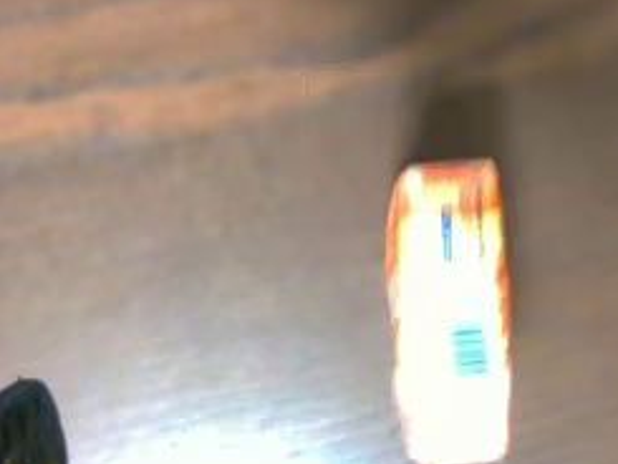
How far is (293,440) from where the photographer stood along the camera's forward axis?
26.6 cm

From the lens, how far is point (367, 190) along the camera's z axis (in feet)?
0.859

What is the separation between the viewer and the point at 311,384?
0.265 meters

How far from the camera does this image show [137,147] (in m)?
0.267

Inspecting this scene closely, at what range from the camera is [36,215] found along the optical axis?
0.887 ft

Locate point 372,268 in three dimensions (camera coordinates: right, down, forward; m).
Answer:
(0.021, 0.011, 0.262)

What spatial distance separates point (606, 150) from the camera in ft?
0.838

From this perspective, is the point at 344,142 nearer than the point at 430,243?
No

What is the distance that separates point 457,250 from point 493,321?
0.066ft

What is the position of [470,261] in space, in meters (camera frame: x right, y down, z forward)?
(0.042, 0.007, 0.207)

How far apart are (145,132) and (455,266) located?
114 millimetres

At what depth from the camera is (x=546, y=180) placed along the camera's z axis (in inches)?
10.13

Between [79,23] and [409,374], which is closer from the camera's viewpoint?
[409,374]

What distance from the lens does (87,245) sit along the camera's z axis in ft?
0.883

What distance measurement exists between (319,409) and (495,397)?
0.072m

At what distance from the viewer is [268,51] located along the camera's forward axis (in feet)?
0.864

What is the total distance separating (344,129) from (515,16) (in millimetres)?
68

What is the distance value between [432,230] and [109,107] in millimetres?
118

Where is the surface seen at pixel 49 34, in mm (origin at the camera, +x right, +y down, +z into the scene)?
(-81, -63, 269)
